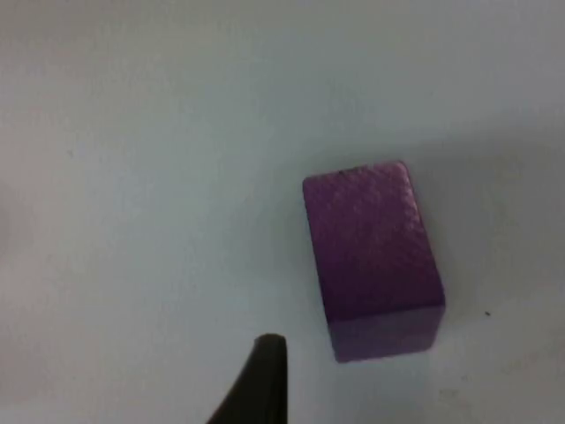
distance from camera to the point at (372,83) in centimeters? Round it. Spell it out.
Fifteen centimetres.

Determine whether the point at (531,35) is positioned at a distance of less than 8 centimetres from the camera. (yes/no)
No.

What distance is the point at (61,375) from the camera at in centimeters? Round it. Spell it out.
Seventeen centimetres.

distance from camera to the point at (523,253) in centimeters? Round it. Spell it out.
Sixteen centimetres.

